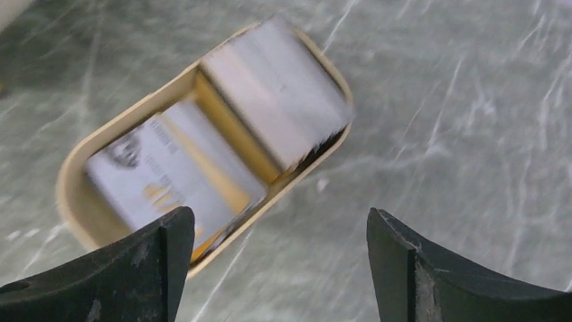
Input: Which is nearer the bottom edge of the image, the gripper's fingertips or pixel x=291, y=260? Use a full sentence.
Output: Pixel x=291, y=260 is nearer the bottom of the image than the gripper's fingertips.
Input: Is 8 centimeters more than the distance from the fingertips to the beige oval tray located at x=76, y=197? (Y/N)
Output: N
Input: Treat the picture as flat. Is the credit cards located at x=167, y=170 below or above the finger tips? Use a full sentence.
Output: In the picture, the credit cards located at x=167, y=170 is above the finger tips.
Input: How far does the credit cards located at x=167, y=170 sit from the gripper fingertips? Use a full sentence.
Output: The Euclidean distance from the gripper fingertips to the credit cards located at x=167, y=170 is 12.8 centimeters.
